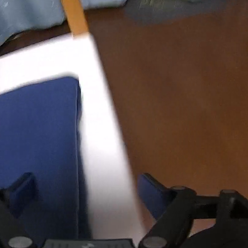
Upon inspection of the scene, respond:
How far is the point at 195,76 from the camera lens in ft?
2.74

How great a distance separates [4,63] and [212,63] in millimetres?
795

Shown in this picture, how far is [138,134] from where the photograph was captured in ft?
2.39

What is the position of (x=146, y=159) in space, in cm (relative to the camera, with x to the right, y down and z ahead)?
(6.9, 10.6, 67.3)

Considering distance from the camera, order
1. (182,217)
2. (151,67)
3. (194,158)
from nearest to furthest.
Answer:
(182,217)
(194,158)
(151,67)

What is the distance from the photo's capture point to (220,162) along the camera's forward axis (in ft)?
2.11

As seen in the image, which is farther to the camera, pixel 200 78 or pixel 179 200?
pixel 200 78

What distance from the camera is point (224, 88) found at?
78.9 cm

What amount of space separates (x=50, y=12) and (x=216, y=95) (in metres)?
0.85

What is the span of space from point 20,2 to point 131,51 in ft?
1.96

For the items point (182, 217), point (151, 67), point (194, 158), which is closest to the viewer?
point (182, 217)

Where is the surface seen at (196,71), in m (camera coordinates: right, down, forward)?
(0.292, -0.205, 0.849)

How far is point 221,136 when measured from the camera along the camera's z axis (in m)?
0.69

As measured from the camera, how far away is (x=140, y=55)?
93.1cm

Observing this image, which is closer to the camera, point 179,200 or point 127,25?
point 179,200

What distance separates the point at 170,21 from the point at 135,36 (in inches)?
8.37

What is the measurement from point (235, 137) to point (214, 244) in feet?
2.34

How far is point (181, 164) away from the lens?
25.72 inches

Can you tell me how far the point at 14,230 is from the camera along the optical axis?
2.30 inches

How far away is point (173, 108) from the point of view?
76.9 cm

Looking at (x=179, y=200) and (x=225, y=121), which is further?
(x=225, y=121)

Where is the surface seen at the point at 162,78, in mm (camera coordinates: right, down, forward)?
(149, -170, 847)
